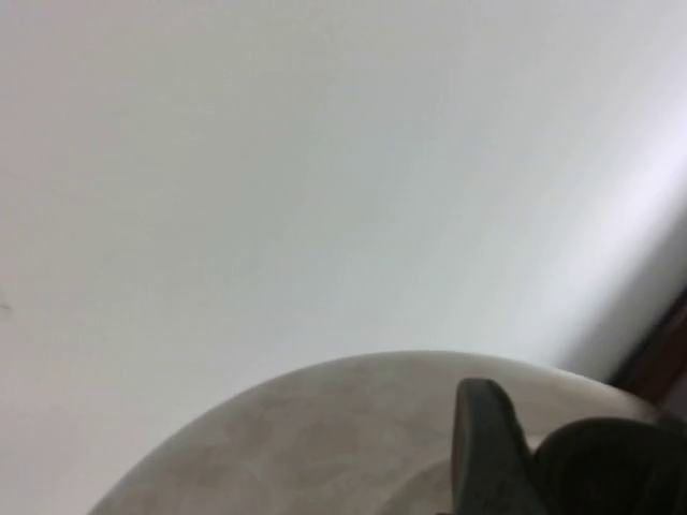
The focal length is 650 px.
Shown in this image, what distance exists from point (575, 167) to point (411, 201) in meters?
0.20

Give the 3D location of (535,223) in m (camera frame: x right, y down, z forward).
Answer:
(0.188, -0.041, 0.623)

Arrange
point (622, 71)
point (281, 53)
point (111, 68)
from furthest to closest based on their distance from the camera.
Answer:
point (622, 71) > point (281, 53) > point (111, 68)

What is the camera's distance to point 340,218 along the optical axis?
0.46 meters

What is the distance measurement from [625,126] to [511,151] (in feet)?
0.52

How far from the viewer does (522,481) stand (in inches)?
3.12

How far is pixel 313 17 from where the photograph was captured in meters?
0.36

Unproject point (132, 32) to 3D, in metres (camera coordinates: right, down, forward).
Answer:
(-0.097, -0.110, 0.308)

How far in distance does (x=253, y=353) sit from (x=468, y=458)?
1.359ft

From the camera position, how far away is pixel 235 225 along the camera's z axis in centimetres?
41.2

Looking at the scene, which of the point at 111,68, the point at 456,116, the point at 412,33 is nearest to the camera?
the point at 111,68

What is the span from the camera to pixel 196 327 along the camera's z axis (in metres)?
0.44

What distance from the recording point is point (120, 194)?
35.8cm

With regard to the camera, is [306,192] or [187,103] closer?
[187,103]

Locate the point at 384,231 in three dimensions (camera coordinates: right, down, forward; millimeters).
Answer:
(35, -27, 500)

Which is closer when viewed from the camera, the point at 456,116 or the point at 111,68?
the point at 111,68

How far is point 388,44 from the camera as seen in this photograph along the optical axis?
15.66 inches

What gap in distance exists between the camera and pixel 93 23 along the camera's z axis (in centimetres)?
29.6

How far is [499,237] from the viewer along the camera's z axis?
60.1 centimetres

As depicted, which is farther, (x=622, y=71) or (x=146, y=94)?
(x=622, y=71)

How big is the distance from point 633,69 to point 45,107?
0.49m

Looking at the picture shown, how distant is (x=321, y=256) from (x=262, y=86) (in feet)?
0.49

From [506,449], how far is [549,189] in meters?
0.55
